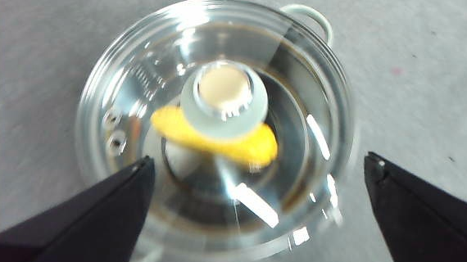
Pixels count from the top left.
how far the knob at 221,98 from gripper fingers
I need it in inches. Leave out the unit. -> 6.0
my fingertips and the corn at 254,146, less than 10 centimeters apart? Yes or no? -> no
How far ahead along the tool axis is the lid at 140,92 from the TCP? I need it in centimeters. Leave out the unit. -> 22.5
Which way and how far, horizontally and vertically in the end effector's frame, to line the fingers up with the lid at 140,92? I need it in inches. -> left by 4.6, down by 2.2
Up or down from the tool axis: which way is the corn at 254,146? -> down
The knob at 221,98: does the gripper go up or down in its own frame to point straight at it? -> down
